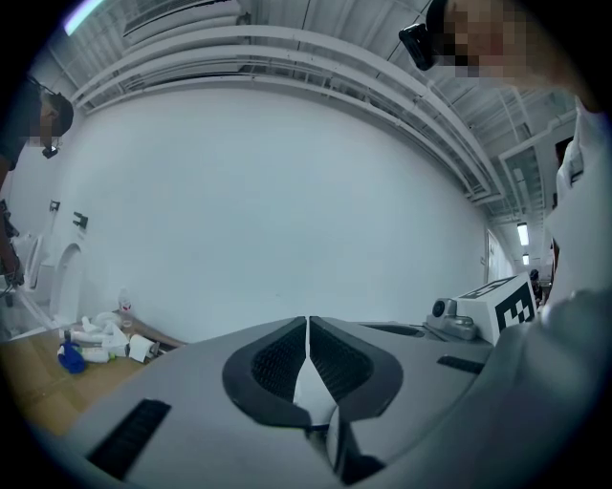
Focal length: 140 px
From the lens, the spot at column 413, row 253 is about 89.1 cm away.
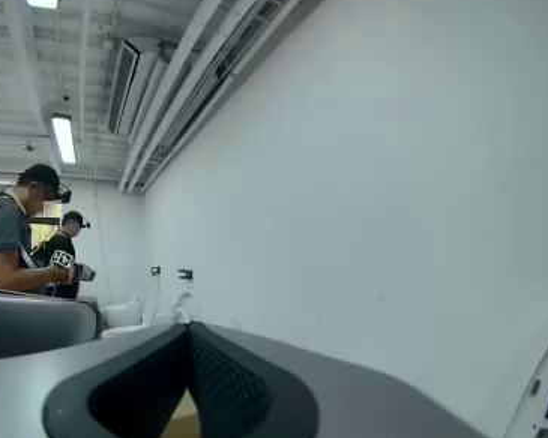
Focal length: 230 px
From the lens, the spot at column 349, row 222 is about 94.6 cm away.
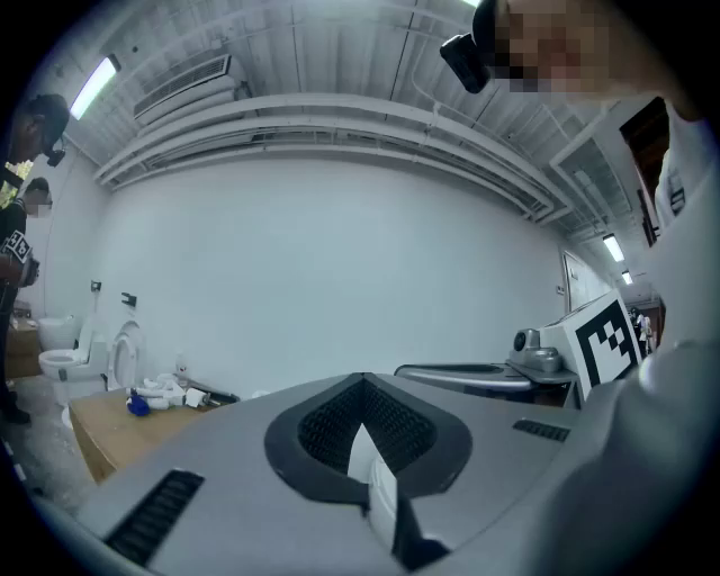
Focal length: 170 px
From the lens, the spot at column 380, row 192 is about 113.5 cm away.
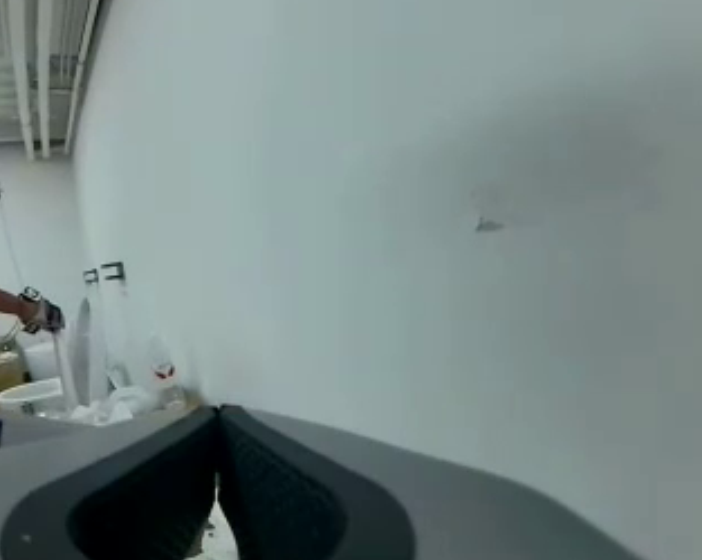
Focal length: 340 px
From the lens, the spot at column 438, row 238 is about 37.6 cm away.
